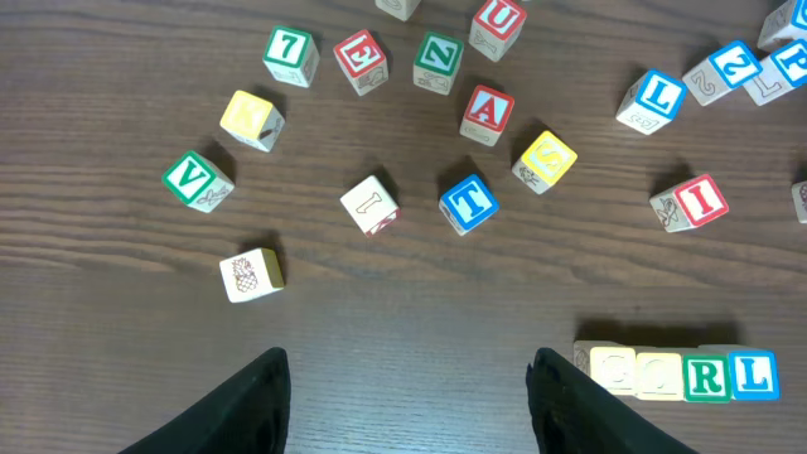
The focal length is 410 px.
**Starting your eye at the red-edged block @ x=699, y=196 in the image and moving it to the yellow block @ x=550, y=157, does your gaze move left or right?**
left

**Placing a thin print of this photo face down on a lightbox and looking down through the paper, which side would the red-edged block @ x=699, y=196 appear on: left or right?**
left

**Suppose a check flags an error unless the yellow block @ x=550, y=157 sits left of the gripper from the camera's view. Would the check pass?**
no

